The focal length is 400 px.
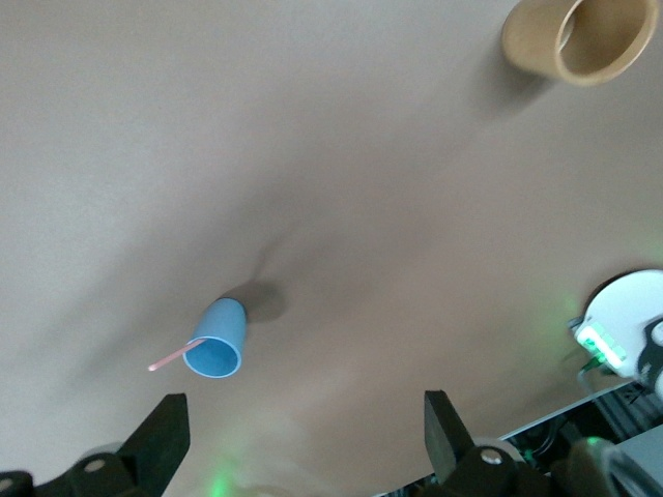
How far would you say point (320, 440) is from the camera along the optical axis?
0.806 m

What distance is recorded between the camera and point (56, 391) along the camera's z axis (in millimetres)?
725

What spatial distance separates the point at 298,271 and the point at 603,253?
459 mm

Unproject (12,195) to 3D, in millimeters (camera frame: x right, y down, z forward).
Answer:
(-432, -74, 535)

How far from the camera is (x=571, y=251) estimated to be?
59.4 centimetres

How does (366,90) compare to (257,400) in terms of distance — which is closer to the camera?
(366,90)

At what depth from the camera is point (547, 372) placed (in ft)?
2.362

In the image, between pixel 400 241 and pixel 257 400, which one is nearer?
pixel 400 241

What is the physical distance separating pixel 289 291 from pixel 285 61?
0.325m

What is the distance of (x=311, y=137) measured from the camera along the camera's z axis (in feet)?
1.657

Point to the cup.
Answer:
(218, 341)

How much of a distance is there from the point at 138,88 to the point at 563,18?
447mm

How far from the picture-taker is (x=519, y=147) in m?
0.516

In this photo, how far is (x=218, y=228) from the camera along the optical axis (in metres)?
0.566

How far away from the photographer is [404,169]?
1.734ft

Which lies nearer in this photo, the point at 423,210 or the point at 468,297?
the point at 423,210

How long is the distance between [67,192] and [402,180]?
45.0 centimetres

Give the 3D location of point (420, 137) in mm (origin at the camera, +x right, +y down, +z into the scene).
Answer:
(109, -143, 508)

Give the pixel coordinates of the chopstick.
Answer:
(173, 356)
